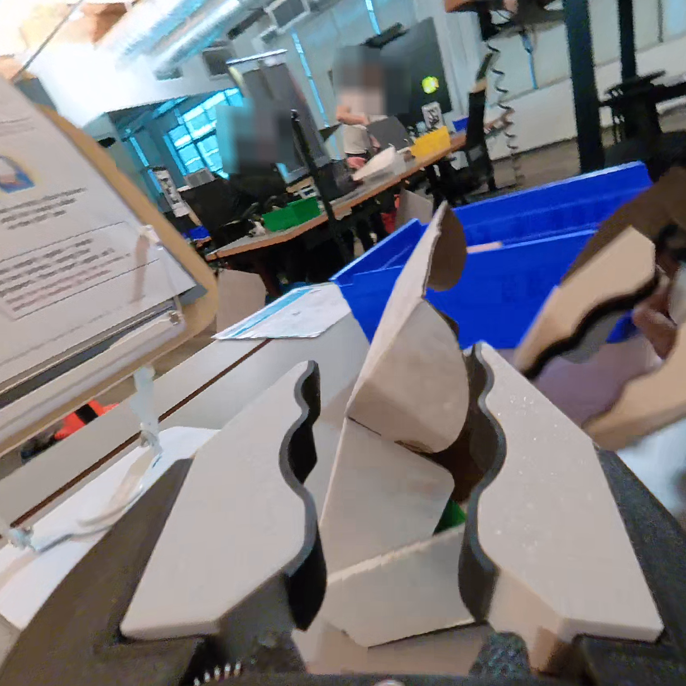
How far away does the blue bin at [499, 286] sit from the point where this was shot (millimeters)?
398mm from the camera.
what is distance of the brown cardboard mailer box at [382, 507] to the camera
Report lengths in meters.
Maybe 0.161m.
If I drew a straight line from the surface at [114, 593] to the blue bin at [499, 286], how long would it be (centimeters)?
I get 38.5cm.
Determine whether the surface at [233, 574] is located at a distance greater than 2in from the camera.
Yes.
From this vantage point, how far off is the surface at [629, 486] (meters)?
The camera is 0.077m from the surface at [629, 486].
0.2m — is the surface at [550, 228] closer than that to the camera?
No.
